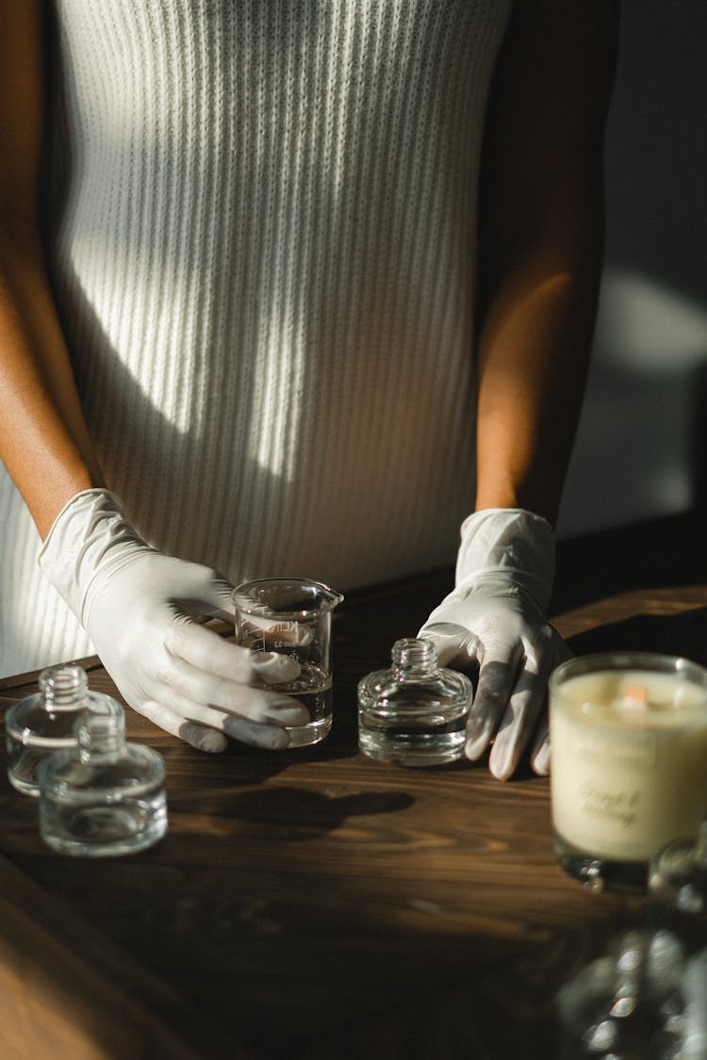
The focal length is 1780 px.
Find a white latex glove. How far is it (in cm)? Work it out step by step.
Pixel: (501, 633)
Opposite edges: (497, 508), (505, 777)
Apparent size = √((505 − 497)² + (777 − 508)²) = 269 px
Actual size ≈ 16.5 cm
Distance from the camera = focal length × actual size ÷ apparent size = 1780 × 16.5 ÷ 269 = 109.2 cm
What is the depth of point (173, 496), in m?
1.338
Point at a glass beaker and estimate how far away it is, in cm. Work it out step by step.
Pixel: (292, 637)
Opposite edges: (271, 578), (322, 739)
Apparent size = √((322 − 271)² + (739 − 578)²) = 169 px
Actual size ≈ 9.8 cm
Distance from the camera = focal length × actual size ÷ apparent size = 1780 × 9.8 ÷ 169 = 103.2 cm
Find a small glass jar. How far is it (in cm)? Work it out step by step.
Pixel: (102, 790)
Opposite edges: (95, 856), (110, 697)
Apparent size = √((110 − 95)² + (856 − 697)²) = 160 px
Actual size ≈ 8.0 cm
Distance from the camera = focal length × actual size ÷ apparent size = 1780 × 8.0 ÷ 160 = 89.0 cm
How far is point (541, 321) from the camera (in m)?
1.365
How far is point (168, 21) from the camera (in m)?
1.230
